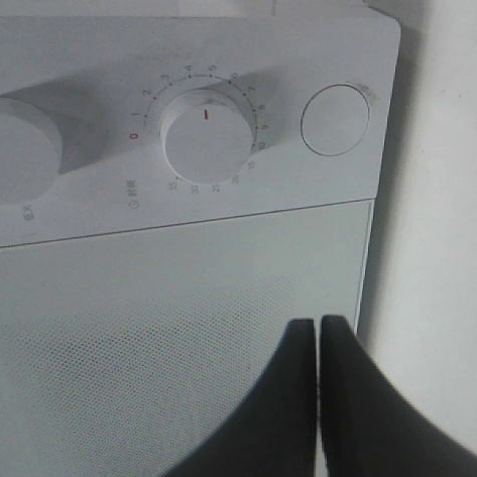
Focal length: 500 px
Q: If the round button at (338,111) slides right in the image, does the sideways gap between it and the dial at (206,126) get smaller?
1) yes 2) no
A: 2)
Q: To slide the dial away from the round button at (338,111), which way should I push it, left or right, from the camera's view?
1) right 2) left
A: 2)
